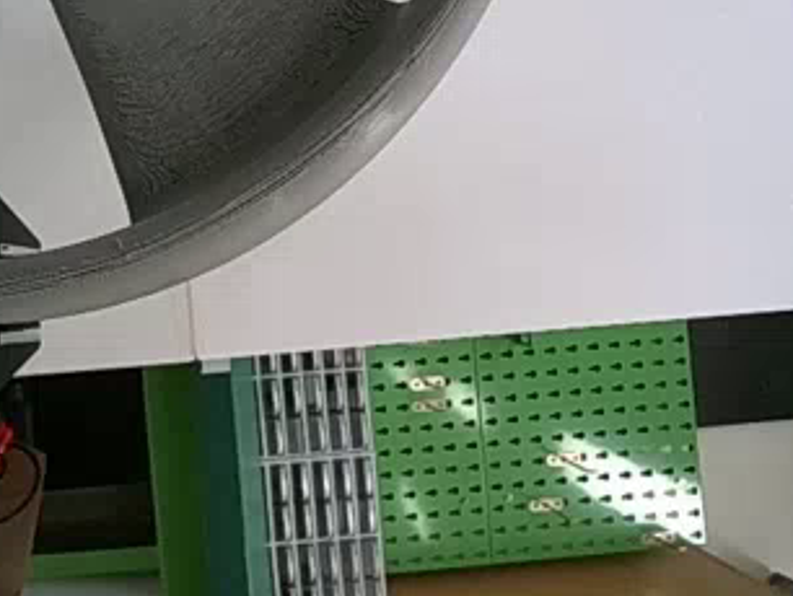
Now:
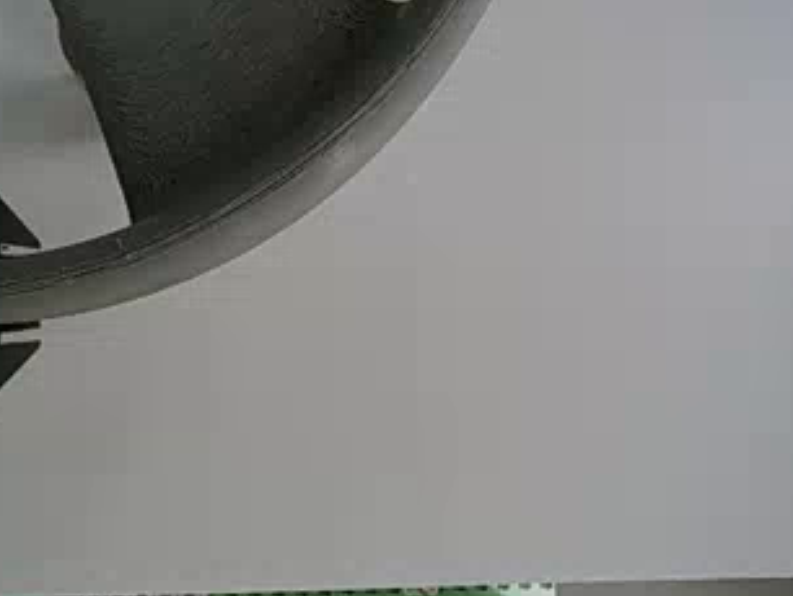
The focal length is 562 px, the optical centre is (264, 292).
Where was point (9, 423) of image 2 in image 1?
[363, 208]
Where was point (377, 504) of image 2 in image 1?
[665, 250]
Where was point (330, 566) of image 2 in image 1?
[631, 303]
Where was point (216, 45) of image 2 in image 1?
moved
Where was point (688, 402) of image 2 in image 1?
out of view
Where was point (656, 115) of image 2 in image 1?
out of view
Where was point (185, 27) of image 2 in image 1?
moved
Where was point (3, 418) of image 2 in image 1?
[358, 204]
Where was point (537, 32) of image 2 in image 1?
out of view
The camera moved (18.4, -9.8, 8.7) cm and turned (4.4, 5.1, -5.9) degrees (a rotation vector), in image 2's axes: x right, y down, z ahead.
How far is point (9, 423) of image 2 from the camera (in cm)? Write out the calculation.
Same point in image 1: (363, 208)
Lens distortion: small
With the camera's turn undone = (363, 208) rotated by (-4.4, -5.1, 5.9) degrees = (317, 260)
Parallax in x = 317 - 9 = 308 px
Pixels from centre = 317 - 264 = 53 px
Depth = (focal length · move right - pixels from centre · move ahead) / parallax = (562 · 18.4 - 53 · 8.7) / 308 = (10340.8 - 461.1) / 308 = 9879.7 / 308 = 32.1 cm
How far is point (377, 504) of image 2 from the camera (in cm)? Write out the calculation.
Same point in image 1: (665, 250)
Lens distortion: small
With the camera's turn undone = (665, 250) rotated by (-4.4, -5.1, 5.9) degrees = (594, 331)
Parallax in x = 594 - 377 = 217 px
Pixels from centre = 594 - 264 = 330 px
Depth = (focal length · move right - pixels from centre · move ahead) / parallax = (562 · 18.4 - 330 · 8.7) / 217 = (10340.8 - 2871) / 217 = 7469.8 / 217 = 34.4 cm
